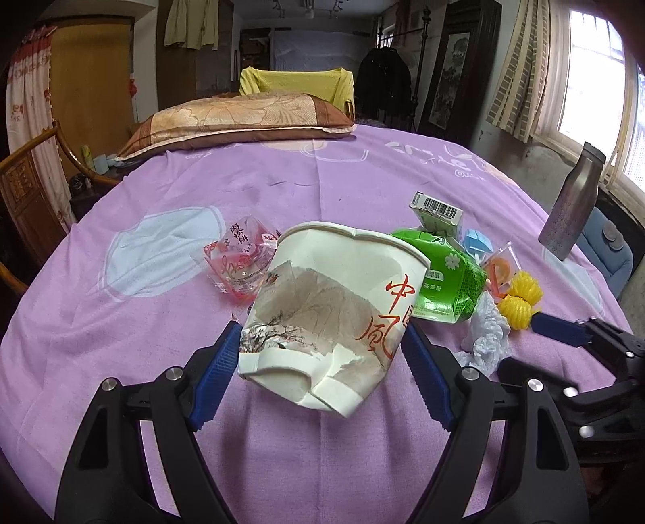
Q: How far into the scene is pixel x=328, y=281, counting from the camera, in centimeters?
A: 11.3 cm.
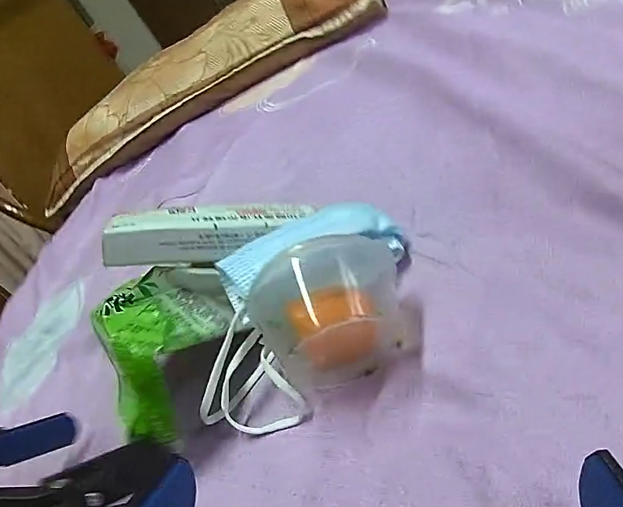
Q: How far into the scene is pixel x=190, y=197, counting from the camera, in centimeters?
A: 39.8 cm.
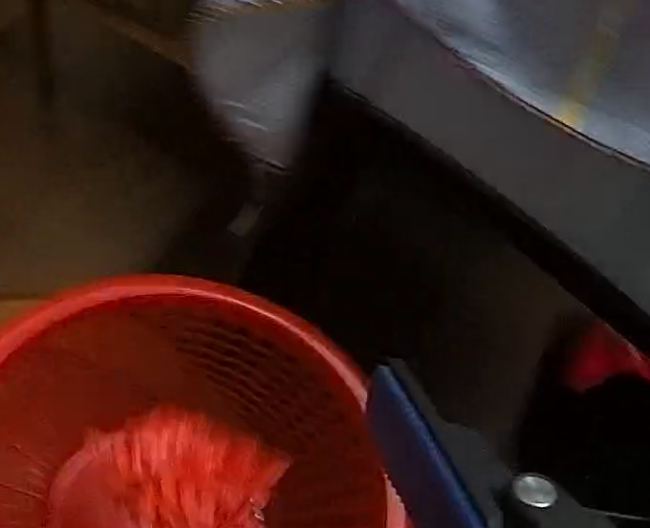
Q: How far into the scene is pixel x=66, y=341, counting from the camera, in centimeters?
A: 24.4 cm.
